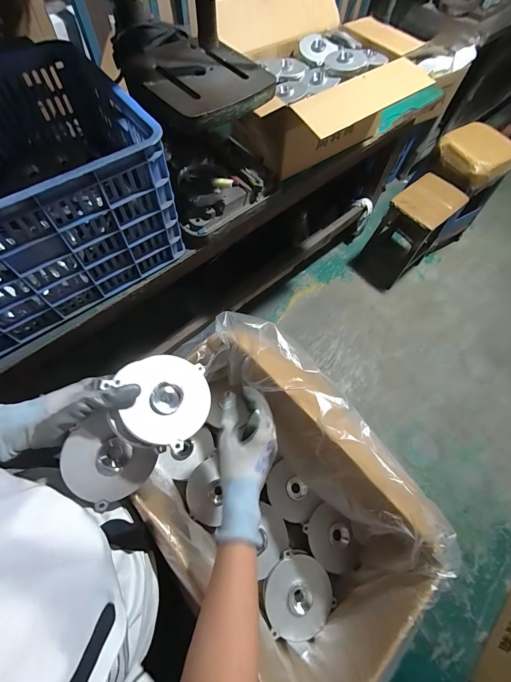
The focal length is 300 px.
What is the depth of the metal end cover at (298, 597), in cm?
48.1
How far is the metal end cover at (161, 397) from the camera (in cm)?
38.0
